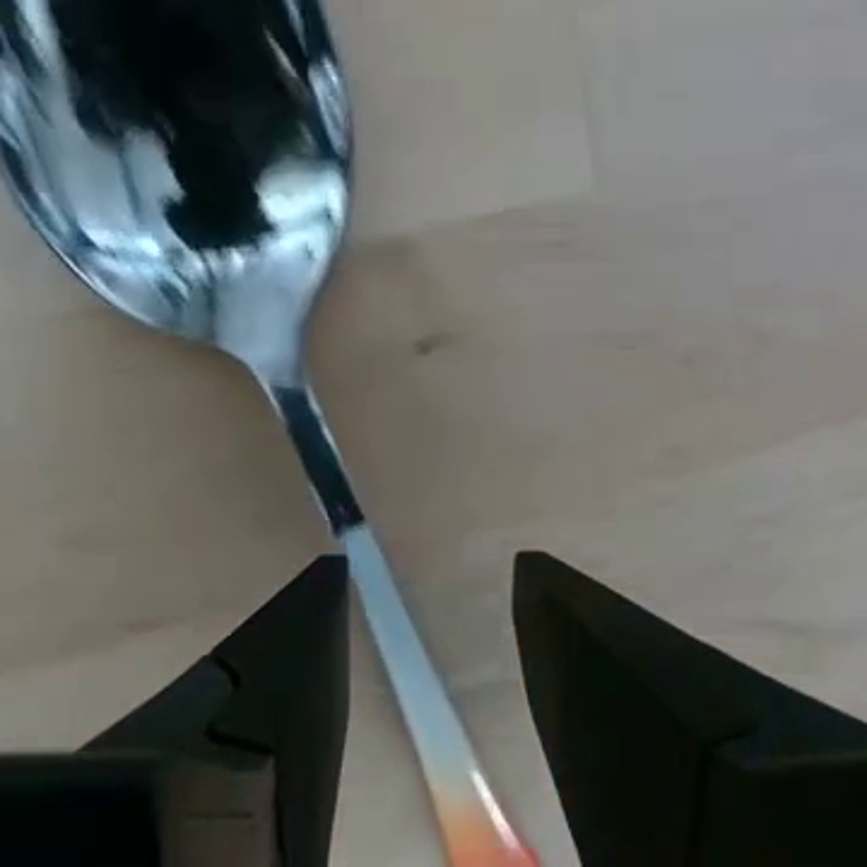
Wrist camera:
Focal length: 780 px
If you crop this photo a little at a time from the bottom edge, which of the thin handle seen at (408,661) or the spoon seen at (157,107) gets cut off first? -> the thin handle
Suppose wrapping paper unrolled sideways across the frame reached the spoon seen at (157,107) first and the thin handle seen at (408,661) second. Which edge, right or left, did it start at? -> left
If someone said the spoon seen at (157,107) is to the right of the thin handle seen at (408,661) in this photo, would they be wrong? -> yes
